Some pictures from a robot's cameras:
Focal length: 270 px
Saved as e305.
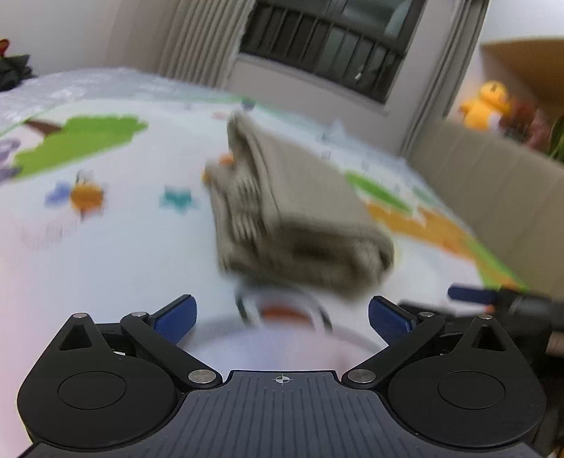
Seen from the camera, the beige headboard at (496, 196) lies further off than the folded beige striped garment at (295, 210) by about 42.6 centimeters.
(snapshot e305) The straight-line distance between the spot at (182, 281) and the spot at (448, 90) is 221.6 centimeters.
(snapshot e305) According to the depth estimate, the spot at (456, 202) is 78.4 centimeters from the camera.
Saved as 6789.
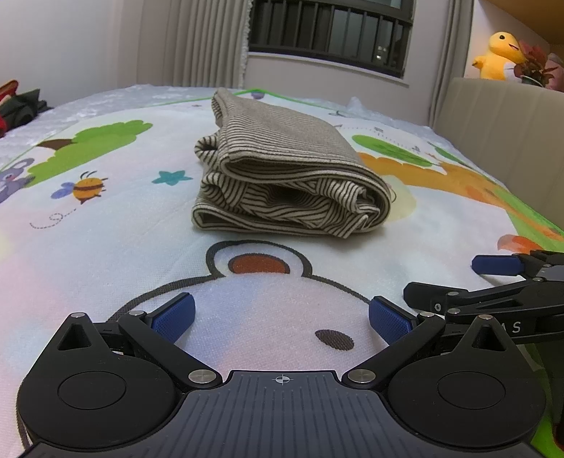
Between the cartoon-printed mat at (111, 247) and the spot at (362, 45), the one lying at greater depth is the spot at (362, 45).
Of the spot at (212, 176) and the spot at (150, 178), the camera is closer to the spot at (212, 176).
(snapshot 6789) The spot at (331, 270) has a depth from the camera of 18.4 centimeters.
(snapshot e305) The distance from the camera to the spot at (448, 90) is 156.0 centimeters.
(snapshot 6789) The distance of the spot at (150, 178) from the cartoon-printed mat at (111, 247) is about 12.1 centimeters.
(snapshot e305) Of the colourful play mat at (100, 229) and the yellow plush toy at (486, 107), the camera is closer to the colourful play mat.
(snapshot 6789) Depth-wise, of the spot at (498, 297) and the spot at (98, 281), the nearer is the spot at (498, 297).
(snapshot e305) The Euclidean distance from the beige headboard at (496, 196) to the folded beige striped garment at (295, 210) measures 75.7 centimeters.
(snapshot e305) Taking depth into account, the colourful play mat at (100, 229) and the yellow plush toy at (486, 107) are 145.8 centimeters apart.
